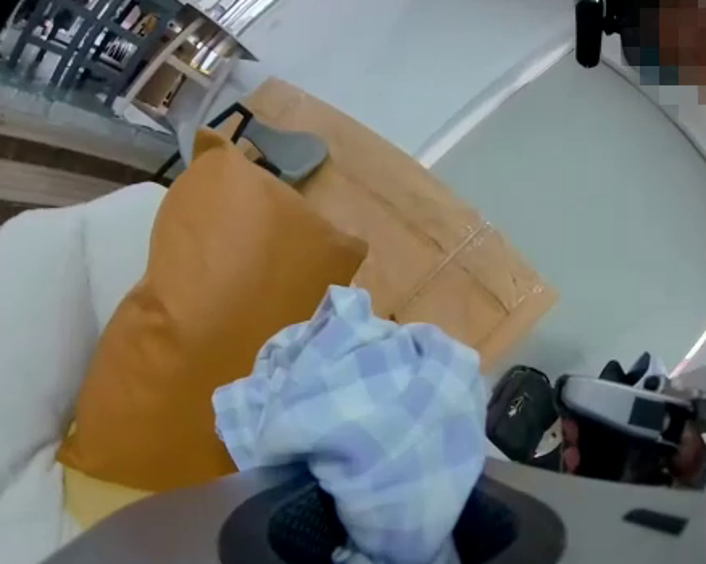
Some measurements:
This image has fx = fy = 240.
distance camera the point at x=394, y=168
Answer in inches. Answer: 40.4
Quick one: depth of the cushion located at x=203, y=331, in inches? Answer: 10.2
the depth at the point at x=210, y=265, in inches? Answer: 11.5
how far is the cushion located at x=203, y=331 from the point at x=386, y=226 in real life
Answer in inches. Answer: 33.9
